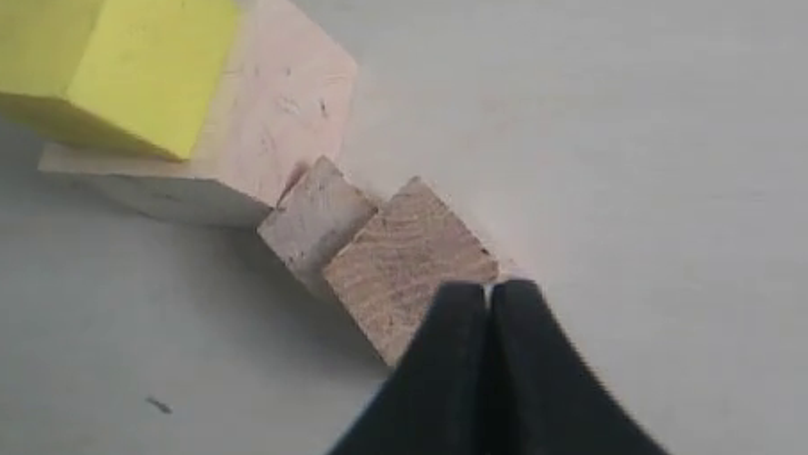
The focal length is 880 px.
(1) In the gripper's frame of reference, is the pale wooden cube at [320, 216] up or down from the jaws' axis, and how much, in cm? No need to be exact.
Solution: The TCP, moving up or down in the gripper frame to center on the pale wooden cube at [320, 216], needs to go 8 centimetres down.
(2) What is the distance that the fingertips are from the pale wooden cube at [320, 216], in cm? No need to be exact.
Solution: Measured at the fingertips, my distance to the pale wooden cube at [320, 216] is 21 centimetres.
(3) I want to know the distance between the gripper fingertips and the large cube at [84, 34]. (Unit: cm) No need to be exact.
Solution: The Euclidean distance from the gripper fingertips to the large cube at [84, 34] is 20 centimetres.
